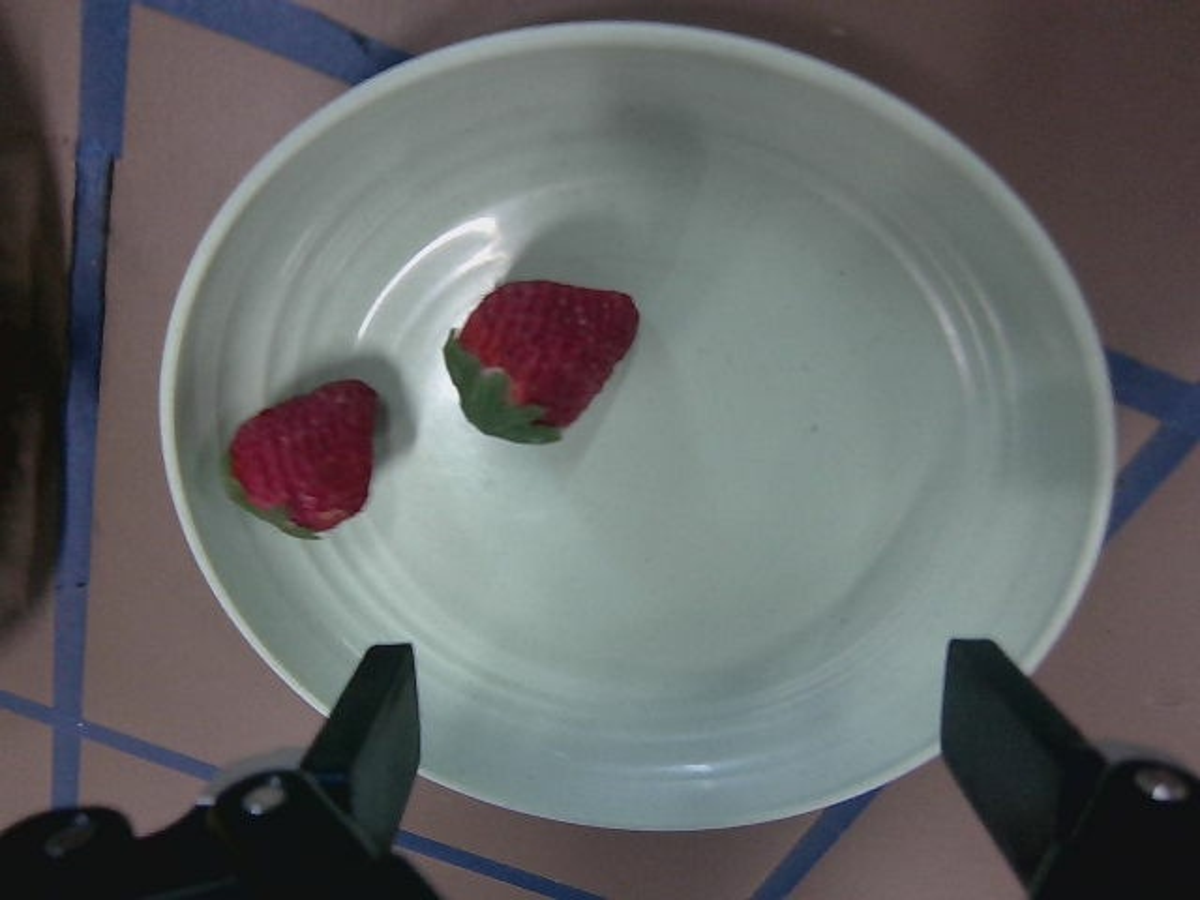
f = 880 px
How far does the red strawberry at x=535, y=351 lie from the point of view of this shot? About 162 mm
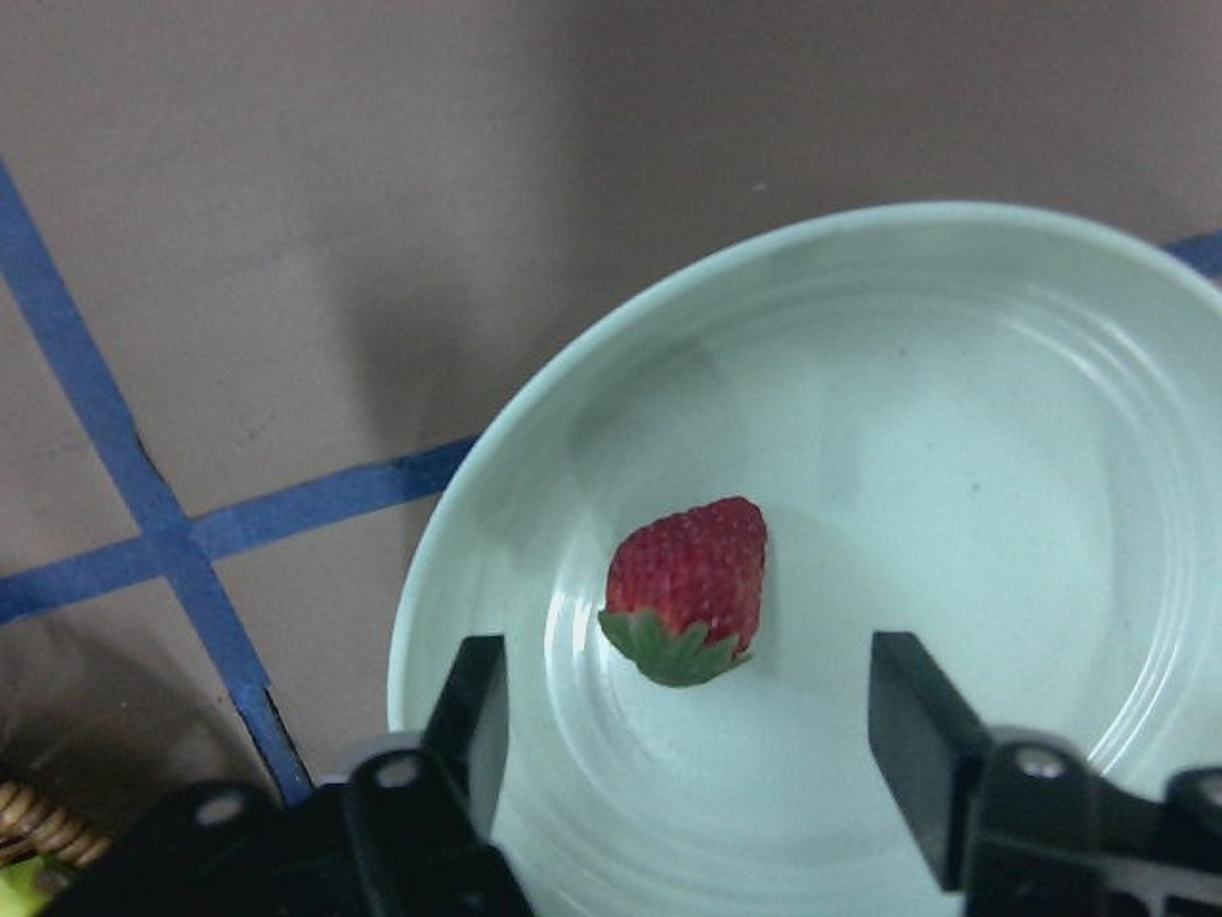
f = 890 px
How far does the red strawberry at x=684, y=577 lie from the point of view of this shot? About 168 mm
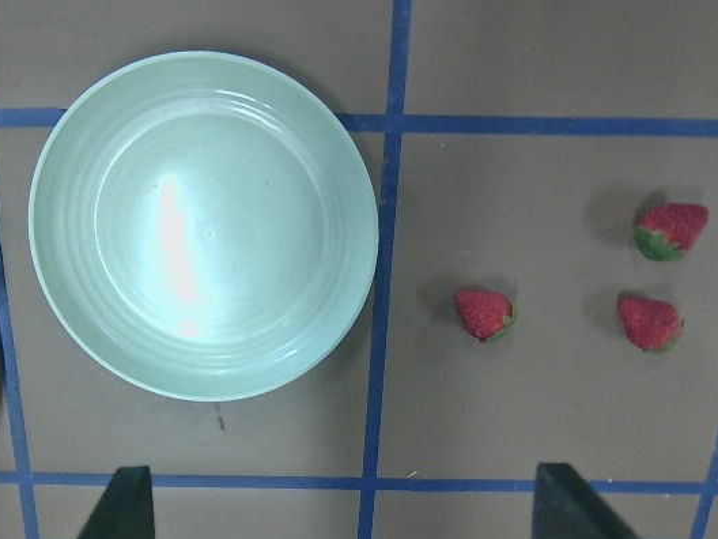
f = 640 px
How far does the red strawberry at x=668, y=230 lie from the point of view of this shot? About 359 mm
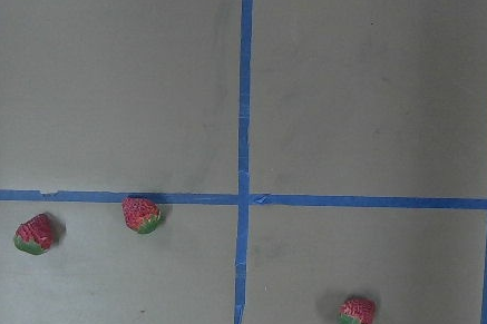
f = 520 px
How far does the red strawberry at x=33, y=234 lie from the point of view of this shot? About 457 mm
